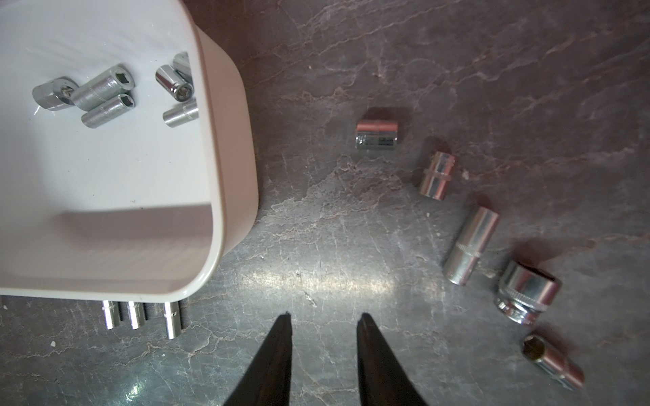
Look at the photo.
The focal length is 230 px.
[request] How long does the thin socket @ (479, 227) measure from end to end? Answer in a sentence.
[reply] I'd guess 4.7cm.
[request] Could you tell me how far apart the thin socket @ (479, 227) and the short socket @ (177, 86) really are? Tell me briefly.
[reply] Looks like 22.2cm.
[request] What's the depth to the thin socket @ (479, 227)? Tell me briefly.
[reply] 13.6cm.
